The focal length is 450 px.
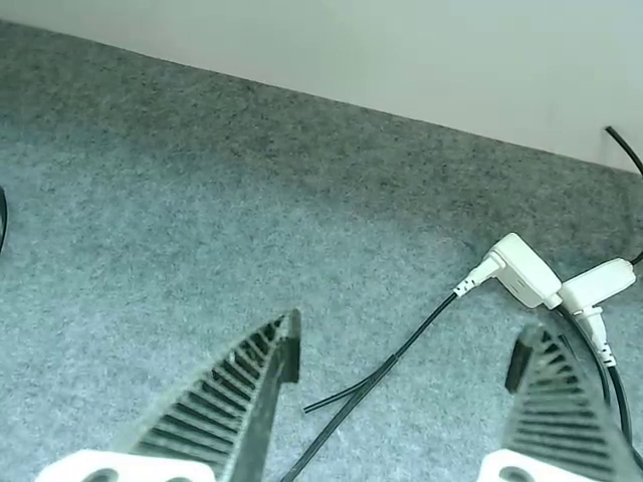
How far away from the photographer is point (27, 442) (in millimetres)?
288

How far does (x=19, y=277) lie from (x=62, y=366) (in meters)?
0.079

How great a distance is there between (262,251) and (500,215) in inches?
7.37

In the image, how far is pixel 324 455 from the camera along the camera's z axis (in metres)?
0.287

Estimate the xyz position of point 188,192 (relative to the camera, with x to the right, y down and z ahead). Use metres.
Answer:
(-0.116, -0.040, 0.363)

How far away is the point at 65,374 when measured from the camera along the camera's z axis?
305 mm

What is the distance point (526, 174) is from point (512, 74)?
0.273 feet

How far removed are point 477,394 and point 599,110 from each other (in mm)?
221

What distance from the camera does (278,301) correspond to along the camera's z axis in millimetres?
328

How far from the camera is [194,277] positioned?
13.16 inches

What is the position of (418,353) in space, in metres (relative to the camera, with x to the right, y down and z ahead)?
(0.058, 0.077, 0.313)

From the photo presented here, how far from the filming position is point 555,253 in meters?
0.343

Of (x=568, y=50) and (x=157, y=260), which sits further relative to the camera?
(x=157, y=260)

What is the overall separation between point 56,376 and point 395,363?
22.7 cm

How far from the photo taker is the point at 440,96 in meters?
0.362

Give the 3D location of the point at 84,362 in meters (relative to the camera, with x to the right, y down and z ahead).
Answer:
(-0.168, 0.081, 0.308)

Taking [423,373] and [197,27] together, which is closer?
[423,373]

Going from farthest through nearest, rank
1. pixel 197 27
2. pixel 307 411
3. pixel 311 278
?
pixel 197 27
pixel 311 278
pixel 307 411

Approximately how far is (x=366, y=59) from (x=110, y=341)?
0.278 metres

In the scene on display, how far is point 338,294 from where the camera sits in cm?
33.0

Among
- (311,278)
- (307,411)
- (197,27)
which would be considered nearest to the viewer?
(307,411)

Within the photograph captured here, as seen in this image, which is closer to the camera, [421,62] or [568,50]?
[568,50]

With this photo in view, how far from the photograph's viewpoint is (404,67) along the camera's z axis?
1.139 feet
